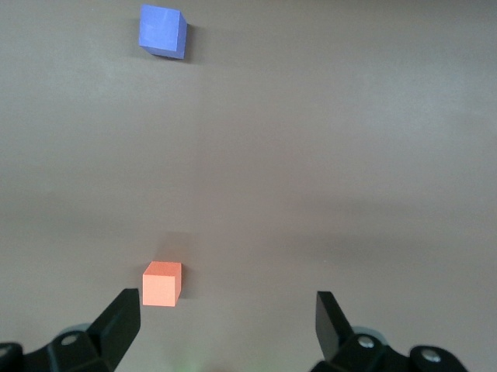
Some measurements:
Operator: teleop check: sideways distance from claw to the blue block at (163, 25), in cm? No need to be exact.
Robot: 12 centimetres to the left
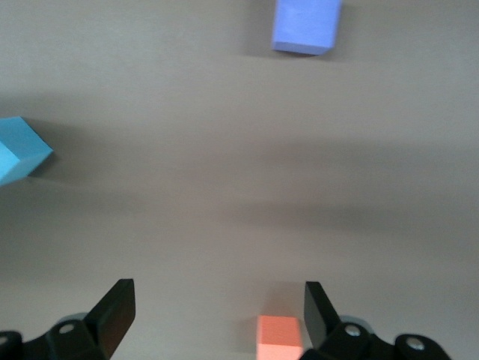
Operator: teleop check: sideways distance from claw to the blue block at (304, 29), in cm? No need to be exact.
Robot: 8 centimetres to the right
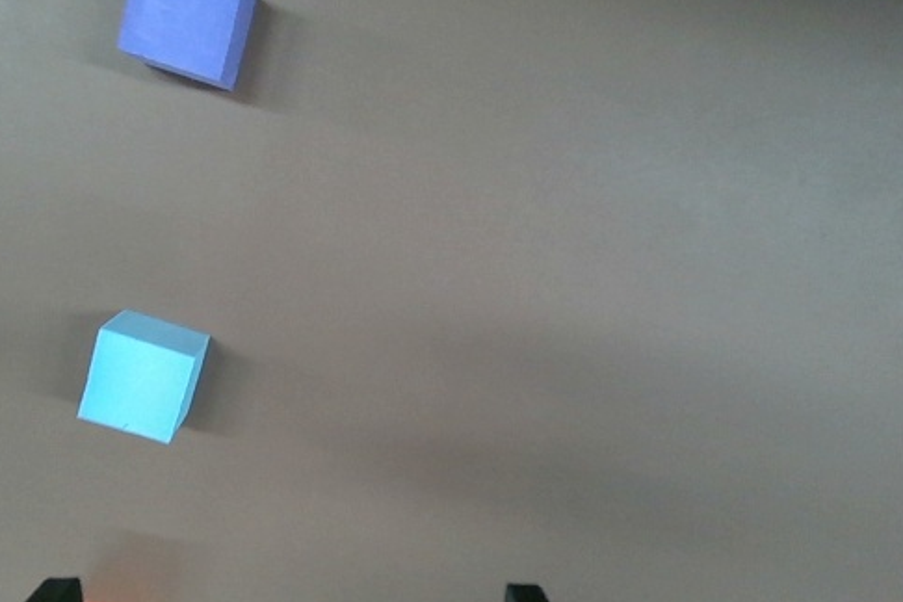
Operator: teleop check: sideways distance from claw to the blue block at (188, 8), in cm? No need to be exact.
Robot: 8 centimetres to the left
